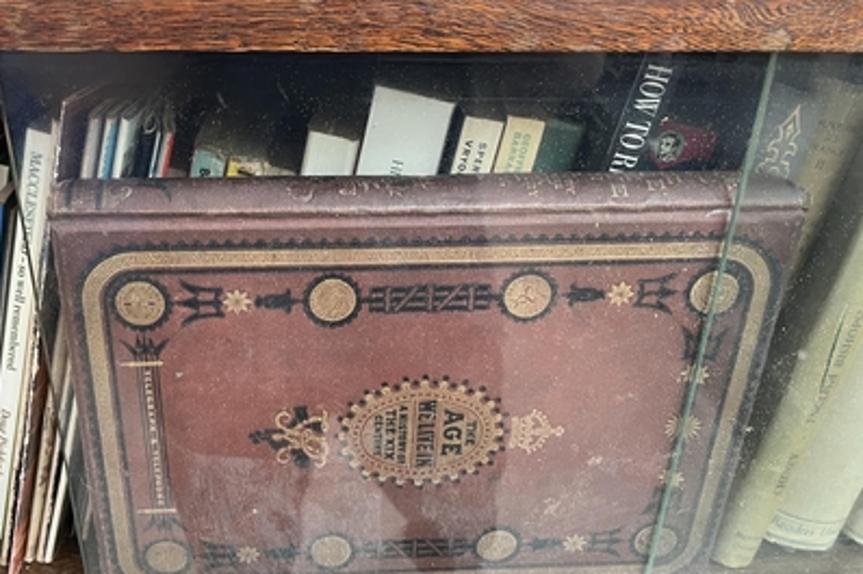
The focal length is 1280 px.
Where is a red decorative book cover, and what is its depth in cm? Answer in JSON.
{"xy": [408, 382], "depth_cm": 63.9}
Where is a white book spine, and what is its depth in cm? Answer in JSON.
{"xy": [18, 330], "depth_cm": 67.9}
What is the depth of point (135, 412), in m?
0.640
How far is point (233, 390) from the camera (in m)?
0.635
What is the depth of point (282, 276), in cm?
61.3
